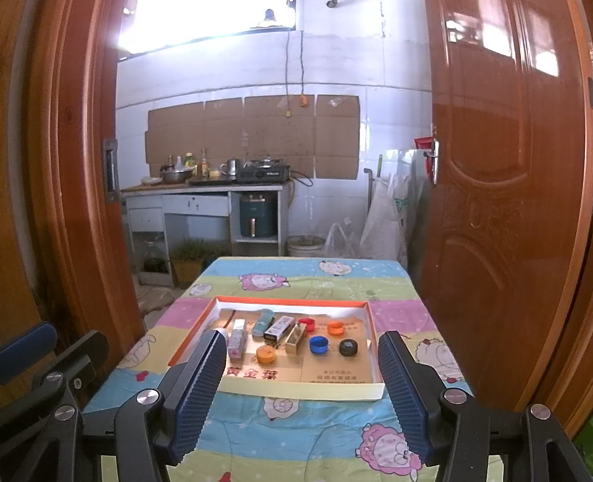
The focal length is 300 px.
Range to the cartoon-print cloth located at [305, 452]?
280 mm

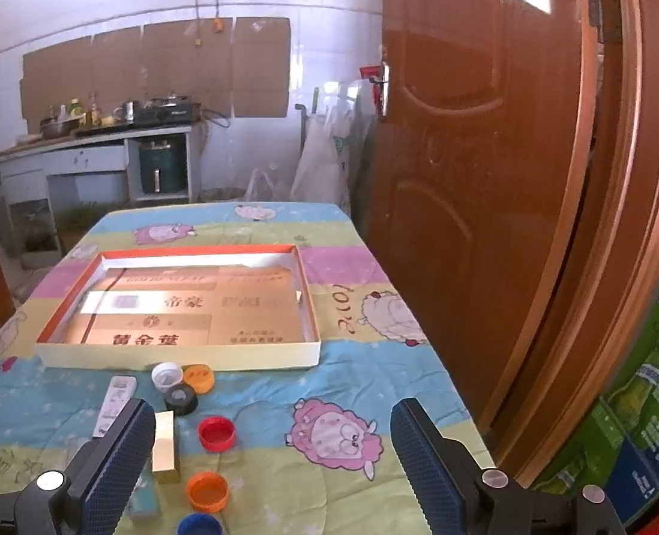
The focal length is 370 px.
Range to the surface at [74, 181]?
1793 mm

